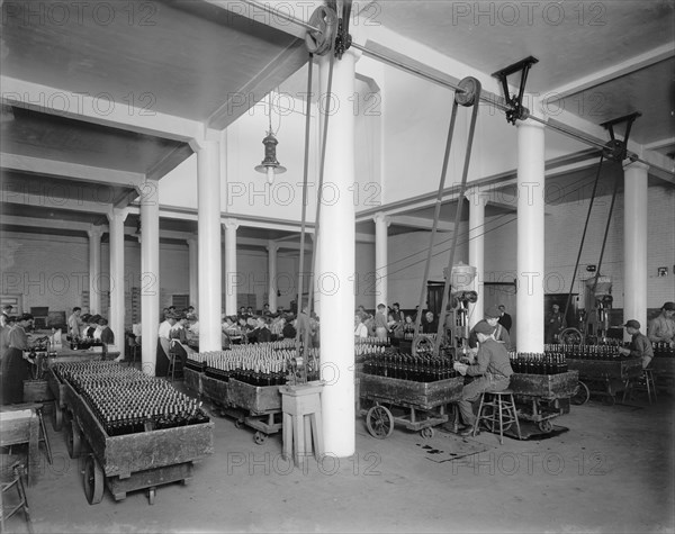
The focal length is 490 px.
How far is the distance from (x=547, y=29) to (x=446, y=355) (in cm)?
502

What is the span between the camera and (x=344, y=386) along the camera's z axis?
564cm

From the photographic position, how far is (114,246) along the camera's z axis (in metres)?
14.0

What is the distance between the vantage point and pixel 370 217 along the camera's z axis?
659 inches

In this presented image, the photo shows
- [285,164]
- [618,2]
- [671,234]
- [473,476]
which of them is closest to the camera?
[473,476]

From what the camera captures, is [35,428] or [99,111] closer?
[35,428]

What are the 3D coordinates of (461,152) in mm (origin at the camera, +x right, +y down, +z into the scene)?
(3459, -3193, 13703)

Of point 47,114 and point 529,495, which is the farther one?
point 47,114

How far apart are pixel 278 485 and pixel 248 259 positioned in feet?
65.5

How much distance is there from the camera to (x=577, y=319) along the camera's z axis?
1472cm

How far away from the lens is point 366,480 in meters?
4.92

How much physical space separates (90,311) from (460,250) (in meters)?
13.3

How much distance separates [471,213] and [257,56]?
8.31 m

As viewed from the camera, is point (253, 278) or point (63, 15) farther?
point (253, 278)

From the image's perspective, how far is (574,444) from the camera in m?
6.11

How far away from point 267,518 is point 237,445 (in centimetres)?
213

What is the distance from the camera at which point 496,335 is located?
8.93 meters

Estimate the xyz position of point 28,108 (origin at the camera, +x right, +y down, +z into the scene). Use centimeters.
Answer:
(-481, -247, 767)

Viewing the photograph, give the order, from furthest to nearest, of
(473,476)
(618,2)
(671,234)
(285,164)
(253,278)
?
(253,278)
(285,164)
(671,234)
(618,2)
(473,476)

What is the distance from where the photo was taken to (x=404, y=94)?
1482cm

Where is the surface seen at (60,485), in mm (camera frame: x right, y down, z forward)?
(-2774, 2183, 4926)

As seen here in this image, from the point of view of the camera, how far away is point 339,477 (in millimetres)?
5012

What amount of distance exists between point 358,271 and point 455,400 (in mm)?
17688
